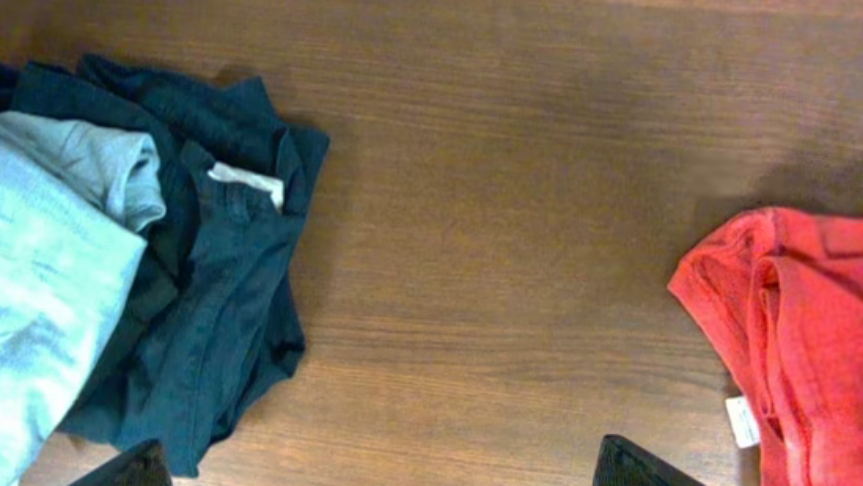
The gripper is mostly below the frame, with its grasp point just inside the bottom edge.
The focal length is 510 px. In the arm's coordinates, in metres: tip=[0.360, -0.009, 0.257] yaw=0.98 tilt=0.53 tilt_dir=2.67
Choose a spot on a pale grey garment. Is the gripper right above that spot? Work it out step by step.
Pale grey garment: at (10, 260)
Where the gripper would land: (409, 358)
Offset right in the picture: about -0.220 m
Offset up in the picture: about 0.056 m
Picture right, in the arm's axes = (cos(yaw), sin(yaw)) = (cos(0.98), sin(0.98)) = (0.557, 0.830)
Picture up, in the arm's axes = (-sin(yaw), cos(yaw)) = (-0.830, 0.557)
Move = offset right * picture right + offset up * picture up = -0.220 * (0.557, 0.830) + 0.056 * (-0.830, 0.557) = (-0.169, -0.151) m
Target = tip + move = (0.360, -0.009) + (-0.169, -0.151) = (0.191, -0.160) m
Length of the move = sqrt((-0.169)^2 + (-0.151)^2) = 0.227 m
Lined up (within 0.02 m)? 0.227 >= 0.02, so no
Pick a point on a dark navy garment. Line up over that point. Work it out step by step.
Dark navy garment: at (208, 337)
Where the gripper would land: (409, 358)
Offset right in the picture: about -0.117 m
Offset up in the picture: about 0.015 m
Picture right, in the arm's axes = (cos(yaw), sin(yaw)) = (cos(0.98), sin(0.98)) = (0.557, 0.830)
Picture up, in the arm's axes = (-sin(yaw), cos(yaw)) = (-0.830, 0.557)
Move = offset right * picture right + offset up * picture up = -0.117 * (0.557, 0.830) + 0.015 * (-0.830, 0.557) = (-0.078, -0.089) m
Target = tip + move = (0.360, -0.009) + (-0.078, -0.089) = (0.282, -0.098) m
Length of the move = sqrt((-0.078)^2 + (-0.089)^2) = 0.118 m
Lined up already (within 0.02 m)? 0.118 >= 0.02, so no
